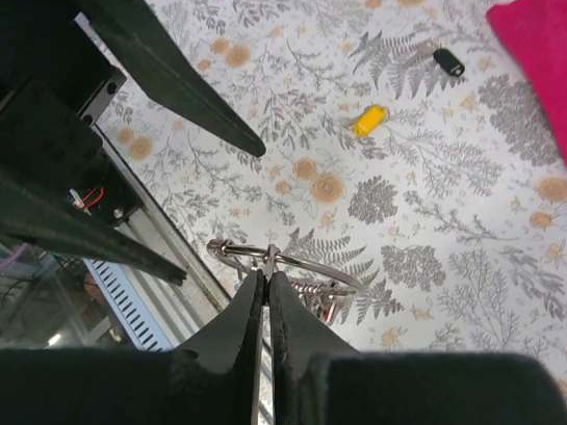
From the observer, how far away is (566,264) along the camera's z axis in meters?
0.429

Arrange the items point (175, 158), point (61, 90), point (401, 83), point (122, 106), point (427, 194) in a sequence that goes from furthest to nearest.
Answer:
1. point (122, 106)
2. point (175, 158)
3. point (401, 83)
4. point (427, 194)
5. point (61, 90)

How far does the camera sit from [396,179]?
0.501 m

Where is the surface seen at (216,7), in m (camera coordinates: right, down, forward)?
(-0.108, -0.332, 0.664)

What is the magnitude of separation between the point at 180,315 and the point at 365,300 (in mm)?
229

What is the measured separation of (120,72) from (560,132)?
18.48 inches

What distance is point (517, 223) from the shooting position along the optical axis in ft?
1.484

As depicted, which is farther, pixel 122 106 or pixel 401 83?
pixel 122 106

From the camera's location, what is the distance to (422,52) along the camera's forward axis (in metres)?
0.550

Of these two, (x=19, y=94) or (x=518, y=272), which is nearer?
(x=19, y=94)

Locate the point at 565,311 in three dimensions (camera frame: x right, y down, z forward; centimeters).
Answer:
(28.6, 10.0, 41.5)

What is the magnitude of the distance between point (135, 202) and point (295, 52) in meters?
0.316

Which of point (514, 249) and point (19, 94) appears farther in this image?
point (514, 249)

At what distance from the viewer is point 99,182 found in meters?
0.591

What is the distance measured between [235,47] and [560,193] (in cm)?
47.6

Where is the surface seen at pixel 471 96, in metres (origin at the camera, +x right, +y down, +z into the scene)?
(0.233, -0.144, 0.514)

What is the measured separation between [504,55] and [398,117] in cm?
15.1

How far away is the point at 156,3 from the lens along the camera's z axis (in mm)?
701

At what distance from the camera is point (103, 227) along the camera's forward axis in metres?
0.149

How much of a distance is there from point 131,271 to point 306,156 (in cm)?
28.1

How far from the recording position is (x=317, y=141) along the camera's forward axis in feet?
1.778

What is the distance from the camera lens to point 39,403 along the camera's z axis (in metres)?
0.030

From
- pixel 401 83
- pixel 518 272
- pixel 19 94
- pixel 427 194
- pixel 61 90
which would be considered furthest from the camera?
pixel 401 83
